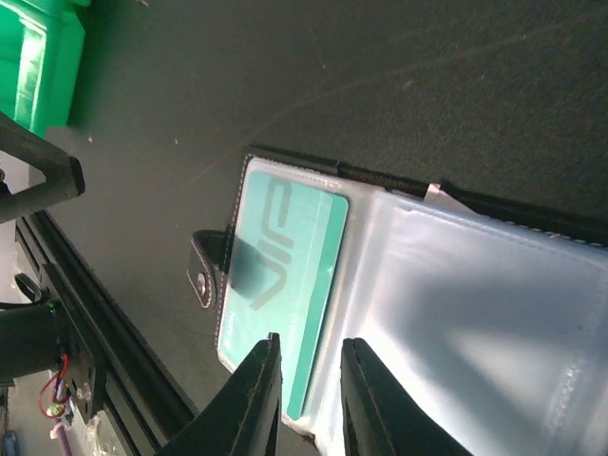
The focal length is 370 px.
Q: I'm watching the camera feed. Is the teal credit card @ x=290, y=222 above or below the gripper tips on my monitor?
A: above
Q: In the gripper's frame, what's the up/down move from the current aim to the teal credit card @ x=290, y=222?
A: up by 1.3cm
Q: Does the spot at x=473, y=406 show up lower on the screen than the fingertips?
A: yes
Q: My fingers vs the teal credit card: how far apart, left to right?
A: left by 0.7cm
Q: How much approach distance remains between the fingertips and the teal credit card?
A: 5.5cm
